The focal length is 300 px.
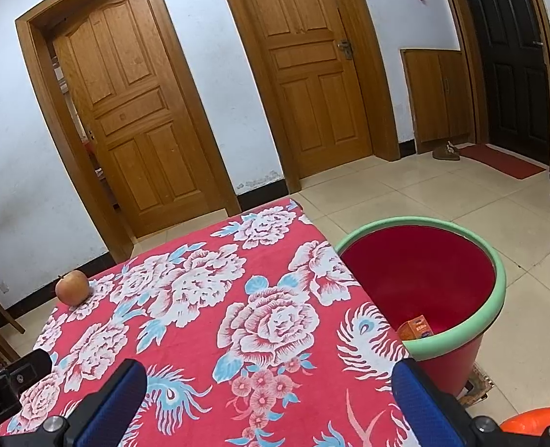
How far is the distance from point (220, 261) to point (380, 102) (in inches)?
83.31

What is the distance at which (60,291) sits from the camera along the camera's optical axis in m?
0.438

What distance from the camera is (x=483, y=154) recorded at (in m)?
2.011

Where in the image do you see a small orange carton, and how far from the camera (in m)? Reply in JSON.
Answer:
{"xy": [415, 328], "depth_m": 0.464}

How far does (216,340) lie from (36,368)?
19.9cm

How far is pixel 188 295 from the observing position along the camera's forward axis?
38.9 centimetres

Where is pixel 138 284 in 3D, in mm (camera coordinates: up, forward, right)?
(-97, 465, -234)

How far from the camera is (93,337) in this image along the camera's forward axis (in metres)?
0.362

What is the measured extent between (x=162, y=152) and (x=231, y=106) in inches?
24.30

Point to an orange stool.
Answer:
(549, 420)

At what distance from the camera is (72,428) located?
0.054 meters

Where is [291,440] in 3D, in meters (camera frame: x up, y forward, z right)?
(-0.160, 0.180, 0.014)

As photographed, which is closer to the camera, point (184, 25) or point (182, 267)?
point (182, 267)

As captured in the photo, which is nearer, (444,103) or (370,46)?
(370,46)

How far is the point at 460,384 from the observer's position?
0.334 meters

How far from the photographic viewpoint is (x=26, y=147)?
1.431 m

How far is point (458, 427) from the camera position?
5.5 cm

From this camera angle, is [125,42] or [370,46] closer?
[125,42]

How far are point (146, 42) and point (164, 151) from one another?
837 millimetres

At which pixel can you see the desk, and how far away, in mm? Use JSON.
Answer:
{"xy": [281, 376], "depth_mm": 239}

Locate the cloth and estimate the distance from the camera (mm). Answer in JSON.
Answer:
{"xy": [189, 327], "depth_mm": 331}
